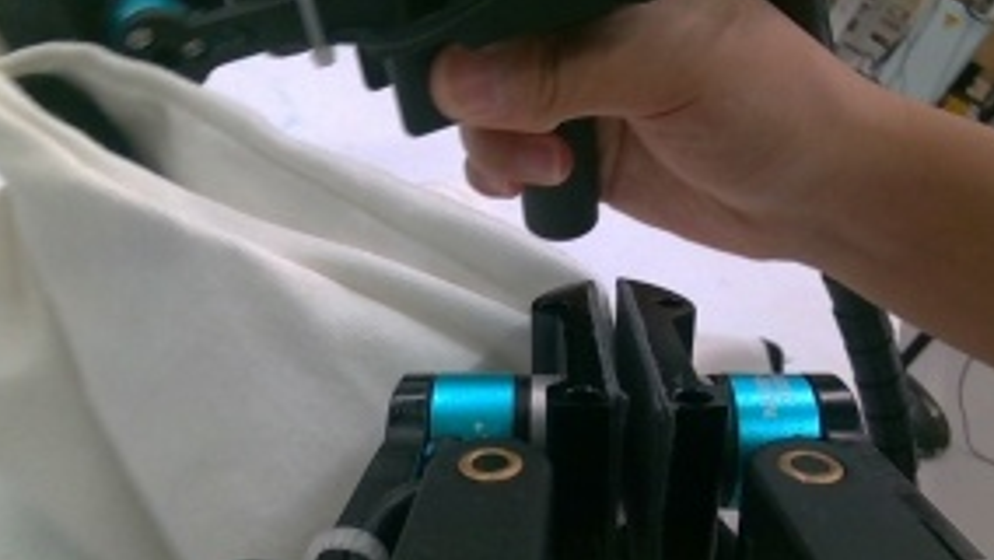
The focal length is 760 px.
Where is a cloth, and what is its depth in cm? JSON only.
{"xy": [166, 320], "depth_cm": 11.2}
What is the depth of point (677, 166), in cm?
19.0
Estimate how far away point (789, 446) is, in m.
0.077
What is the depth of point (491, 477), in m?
0.072
